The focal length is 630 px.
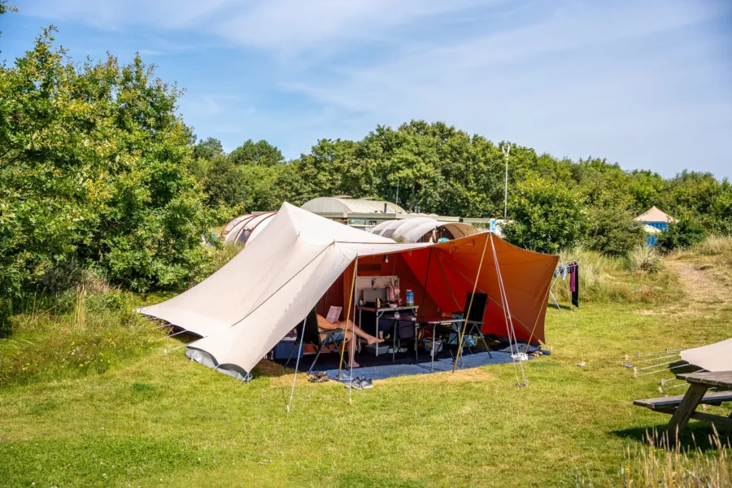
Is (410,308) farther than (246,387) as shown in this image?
Yes

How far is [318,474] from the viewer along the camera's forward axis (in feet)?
16.2

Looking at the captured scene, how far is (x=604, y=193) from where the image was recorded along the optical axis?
88.2 feet

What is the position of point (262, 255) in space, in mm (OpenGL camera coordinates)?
(-1630, -185, -9898)

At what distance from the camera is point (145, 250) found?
1150cm

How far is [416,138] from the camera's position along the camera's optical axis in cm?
4300

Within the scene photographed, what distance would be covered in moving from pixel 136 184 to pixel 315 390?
18.1 ft

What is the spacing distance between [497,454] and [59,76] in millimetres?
9812

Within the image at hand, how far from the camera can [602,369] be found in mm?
8633

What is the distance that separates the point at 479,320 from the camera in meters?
9.33

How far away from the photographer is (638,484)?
3.64m

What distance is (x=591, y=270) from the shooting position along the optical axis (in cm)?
1548

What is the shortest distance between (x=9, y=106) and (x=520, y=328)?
7.96 meters

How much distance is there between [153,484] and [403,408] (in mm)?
2897

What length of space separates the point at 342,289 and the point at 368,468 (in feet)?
17.8

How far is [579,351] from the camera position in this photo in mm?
9875

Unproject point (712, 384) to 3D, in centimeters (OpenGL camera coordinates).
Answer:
(265, -107, -482)

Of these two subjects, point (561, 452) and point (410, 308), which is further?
point (410, 308)

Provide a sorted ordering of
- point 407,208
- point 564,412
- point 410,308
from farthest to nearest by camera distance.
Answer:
point 407,208, point 410,308, point 564,412

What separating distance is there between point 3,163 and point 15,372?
279 centimetres

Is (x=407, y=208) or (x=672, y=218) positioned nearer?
(x=672, y=218)

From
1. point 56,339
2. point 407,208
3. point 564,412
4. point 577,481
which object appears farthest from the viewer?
point 407,208

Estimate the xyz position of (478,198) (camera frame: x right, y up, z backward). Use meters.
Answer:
(6.82, 2.78, -38.16)
